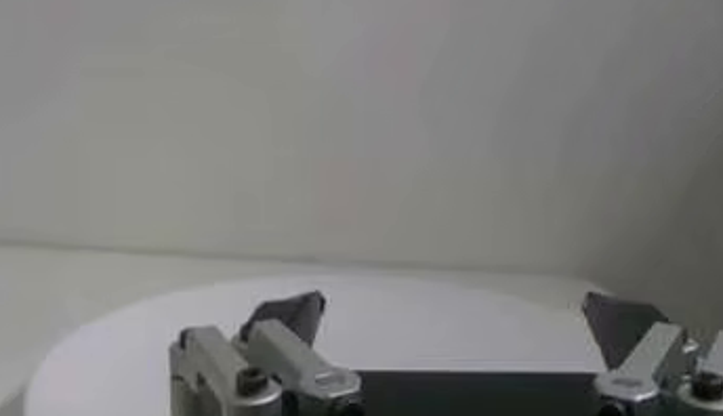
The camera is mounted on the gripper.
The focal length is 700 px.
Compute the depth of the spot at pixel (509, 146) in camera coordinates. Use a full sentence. From where the picture was taken, the spot at pixel (509, 146) is about 68.4 cm away.
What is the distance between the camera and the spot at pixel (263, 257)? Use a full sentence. Along the camera's viewing axis, the spot at pixel (263, 257) is 67.9 cm out.
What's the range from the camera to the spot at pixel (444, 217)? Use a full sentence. In camera coordinates, the spot at pixel (444, 217) has a depth of 69.1 cm.
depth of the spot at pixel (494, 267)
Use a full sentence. The camera sees the spot at pixel (494, 267) at a depth of 70.6 cm.
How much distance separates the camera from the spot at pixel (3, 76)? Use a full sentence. In this image, the depth of the spot at pixel (3, 76) is roughly 63.4 cm.
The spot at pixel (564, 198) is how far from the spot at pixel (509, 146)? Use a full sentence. The spot at pixel (509, 146) and the spot at pixel (564, 198) sit about 8.1 cm from each other.
